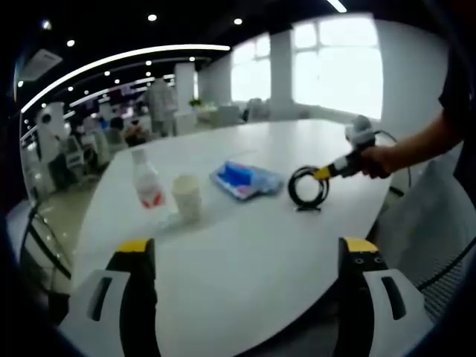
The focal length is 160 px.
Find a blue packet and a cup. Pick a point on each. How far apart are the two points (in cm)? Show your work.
Blue packet: at (244, 179), depth ≈ 43.0 cm
Cup: at (187, 198), depth ≈ 28.8 cm
Offset across the image ≈ 11.3 cm
Depth offset = 43.0 − 28.8 = 14.2 cm
Straight-line distance = √(offset across the image² + depth offset²) = √(11.3² + 14.2²) = 18.1 cm
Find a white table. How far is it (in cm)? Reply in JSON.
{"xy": [245, 253], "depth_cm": 25.4}
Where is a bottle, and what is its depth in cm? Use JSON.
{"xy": [147, 181], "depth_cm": 24.6}
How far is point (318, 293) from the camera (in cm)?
16.9
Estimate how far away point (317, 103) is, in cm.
235.8
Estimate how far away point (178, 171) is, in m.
0.54
